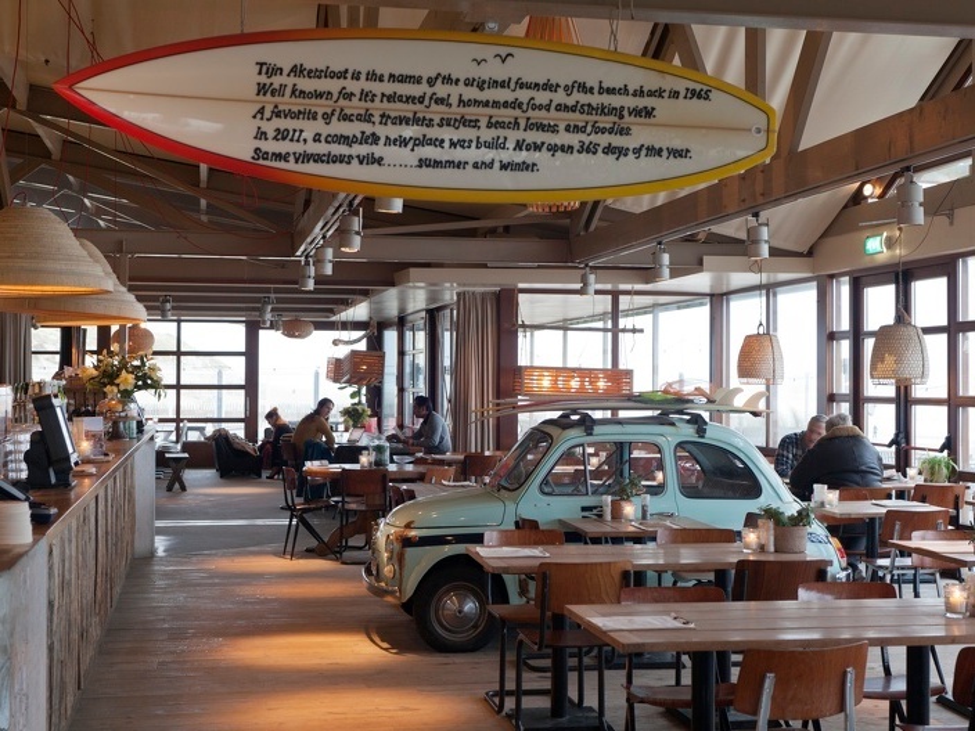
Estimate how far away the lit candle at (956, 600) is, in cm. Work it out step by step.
Opposite edges: (955, 582), (955, 618)
Physical span ≈ 14.1 cm
Apparent span = 618 - 582 = 36 px
Focal length ≈ 1220 px
Depth = focal length × physical span / apparent span = 1220 × 14.1 / 36 = 477.8 cm
